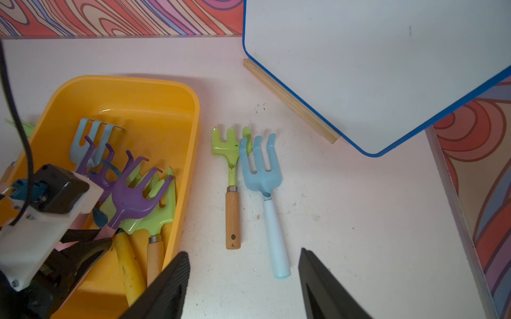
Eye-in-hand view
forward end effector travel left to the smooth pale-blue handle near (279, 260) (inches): 4.2
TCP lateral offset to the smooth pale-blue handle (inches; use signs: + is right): 1.8
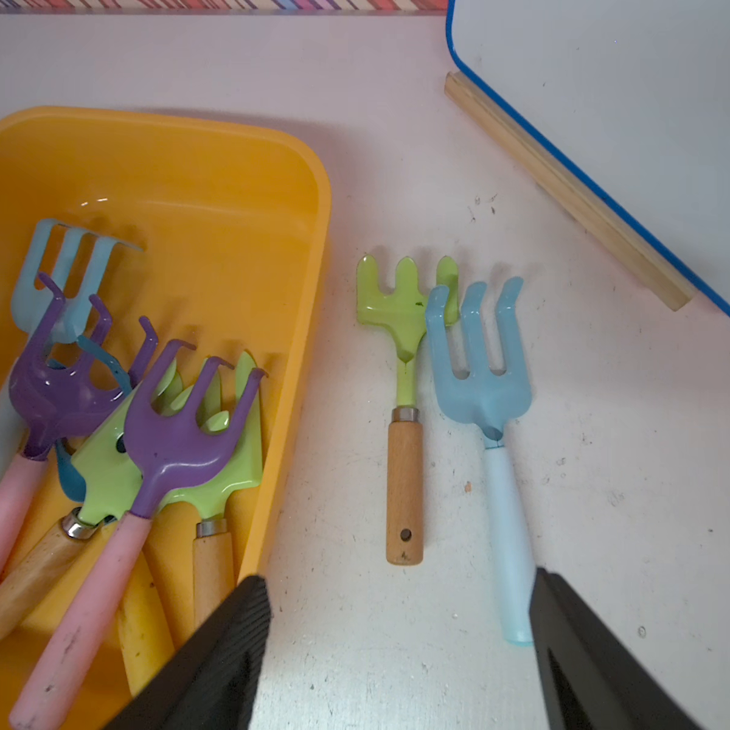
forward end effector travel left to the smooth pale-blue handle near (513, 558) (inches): 4.1
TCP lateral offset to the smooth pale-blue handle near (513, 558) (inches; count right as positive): 2.4
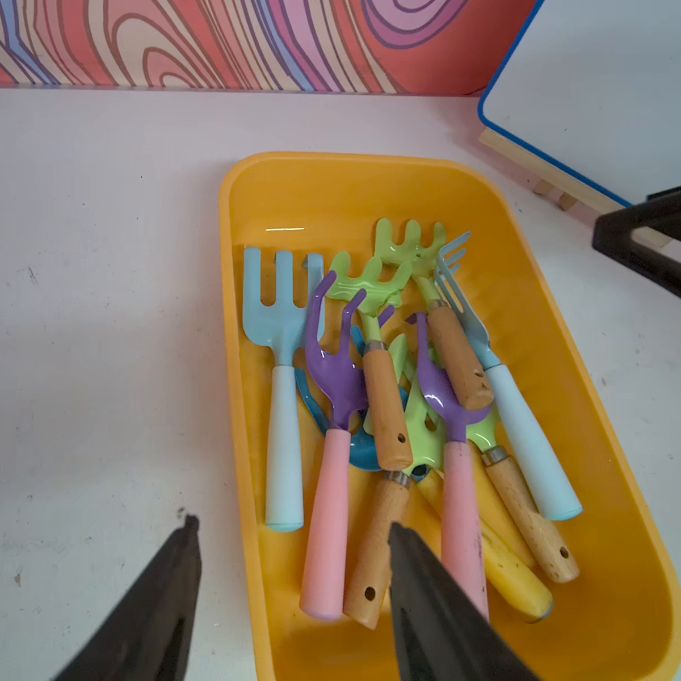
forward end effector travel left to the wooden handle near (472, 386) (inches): 6.5
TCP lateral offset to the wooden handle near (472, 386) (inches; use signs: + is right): 5.1
